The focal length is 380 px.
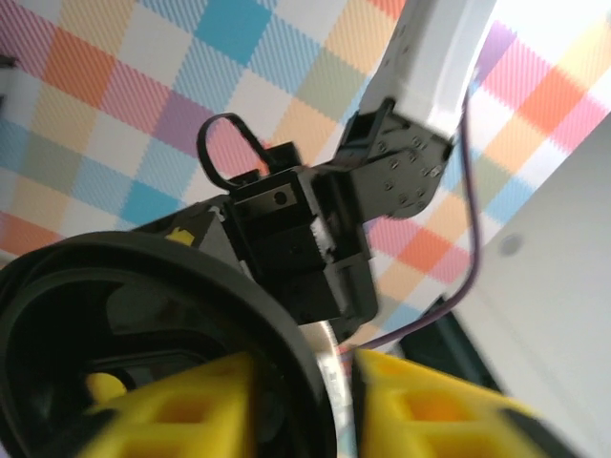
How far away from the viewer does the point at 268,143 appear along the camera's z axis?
2.107ft

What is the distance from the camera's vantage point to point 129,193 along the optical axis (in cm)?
67.2

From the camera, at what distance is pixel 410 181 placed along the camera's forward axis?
246 millimetres

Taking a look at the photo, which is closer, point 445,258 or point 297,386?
point 297,386

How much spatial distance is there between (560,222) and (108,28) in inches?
88.53

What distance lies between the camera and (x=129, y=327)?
107 mm

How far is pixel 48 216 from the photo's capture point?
2.255 ft

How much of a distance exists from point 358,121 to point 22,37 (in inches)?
22.43

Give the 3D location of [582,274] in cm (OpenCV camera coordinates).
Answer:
(136.7, 21.3, 180.1)

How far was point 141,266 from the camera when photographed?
0.08 meters

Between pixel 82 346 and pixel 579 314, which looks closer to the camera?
pixel 82 346

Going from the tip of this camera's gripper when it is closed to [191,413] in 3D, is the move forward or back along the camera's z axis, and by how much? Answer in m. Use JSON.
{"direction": "back", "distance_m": 0.023}

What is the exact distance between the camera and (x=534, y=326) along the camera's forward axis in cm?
193.3

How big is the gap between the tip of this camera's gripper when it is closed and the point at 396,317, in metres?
0.86

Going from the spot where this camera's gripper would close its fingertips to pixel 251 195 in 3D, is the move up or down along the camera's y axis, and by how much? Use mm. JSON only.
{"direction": "up", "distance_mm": 51}

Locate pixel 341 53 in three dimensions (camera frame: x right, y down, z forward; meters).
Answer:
(0.062, -0.274, 0.579)

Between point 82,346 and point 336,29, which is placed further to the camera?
point 336,29

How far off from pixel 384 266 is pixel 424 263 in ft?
0.30

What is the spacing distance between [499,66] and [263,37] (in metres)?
0.40

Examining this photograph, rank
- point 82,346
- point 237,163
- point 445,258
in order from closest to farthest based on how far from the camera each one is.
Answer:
1. point 82,346
2. point 237,163
3. point 445,258

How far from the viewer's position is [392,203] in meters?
0.25

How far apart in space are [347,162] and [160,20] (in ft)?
1.50

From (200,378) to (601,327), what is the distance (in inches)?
82.64

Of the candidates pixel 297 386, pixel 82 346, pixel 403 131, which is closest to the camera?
pixel 297 386

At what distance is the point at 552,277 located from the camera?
1.94 metres

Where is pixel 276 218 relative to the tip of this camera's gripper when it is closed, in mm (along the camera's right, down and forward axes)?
(-13, -40, 76)

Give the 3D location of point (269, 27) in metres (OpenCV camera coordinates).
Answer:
(-0.047, -0.302, 0.555)
